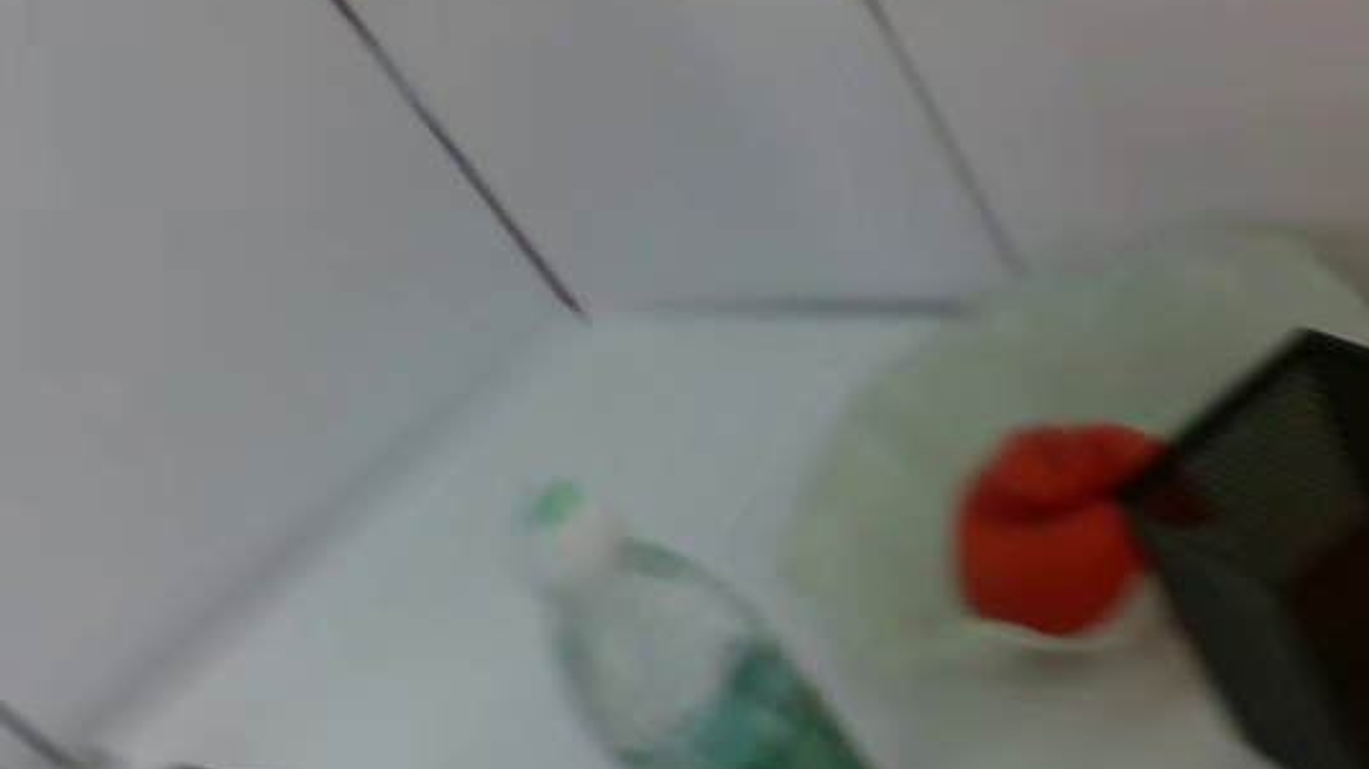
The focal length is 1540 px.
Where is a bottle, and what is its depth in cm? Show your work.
Pixel: (690, 693)
Opposite edges: (621, 764), (770, 635)
Size in the image = sqrt((770 - 621)^2 + (764 - 635)^2) = 197 px
Physical size: about 5.6 cm
Depth = focal length * physical size / size in the image = 1540 * 5.6 / 197 = 43.8 cm
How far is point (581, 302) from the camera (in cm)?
104.1
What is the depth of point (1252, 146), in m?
0.566
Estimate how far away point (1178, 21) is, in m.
0.545
